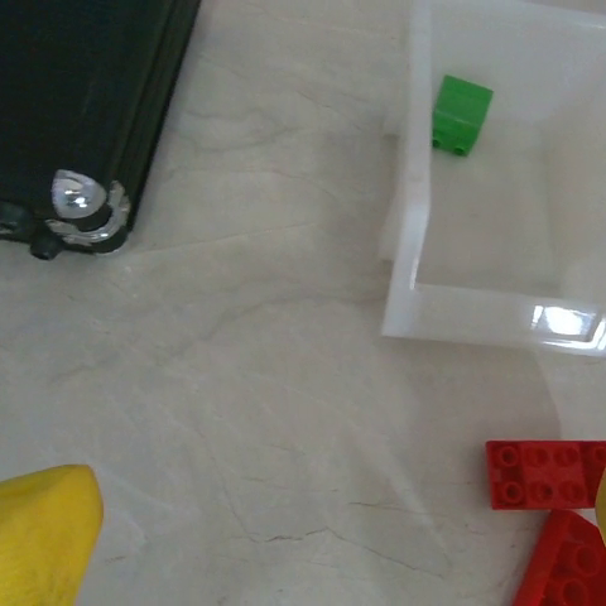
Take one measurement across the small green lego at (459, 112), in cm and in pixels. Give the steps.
True size ≈ 4.1 cm
Edge pixels: (446, 151), (469, 83)
Size in pixels = √((469 − 446)² + (151 − 83)²) = 72 px
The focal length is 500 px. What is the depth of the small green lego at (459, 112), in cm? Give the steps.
Depth = focal length × true size ÷ size in pixels = 500 × 4.1 ÷ 72 = 28.5 cm
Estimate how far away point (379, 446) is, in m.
0.251
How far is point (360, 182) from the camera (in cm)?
30.6
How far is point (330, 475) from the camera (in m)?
0.243
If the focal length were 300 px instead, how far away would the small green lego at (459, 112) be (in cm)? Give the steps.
Depth = focal length × true size ÷ size in pixels = 300 × 4.1 ÷ 72 = 17.1 cm
